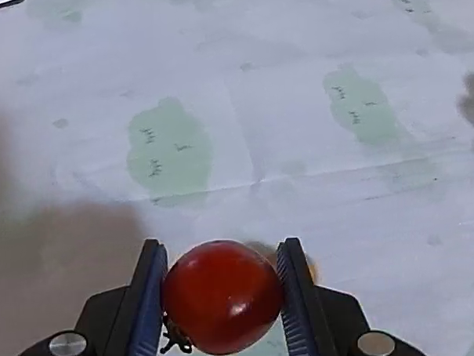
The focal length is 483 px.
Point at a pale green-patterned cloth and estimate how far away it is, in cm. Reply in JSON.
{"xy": [70, 121], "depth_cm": 25.3}
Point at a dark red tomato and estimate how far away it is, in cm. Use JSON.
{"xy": [221, 295], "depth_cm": 10.5}
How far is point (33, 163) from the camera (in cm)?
23.0
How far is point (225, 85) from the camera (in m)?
0.287
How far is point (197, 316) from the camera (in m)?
0.105
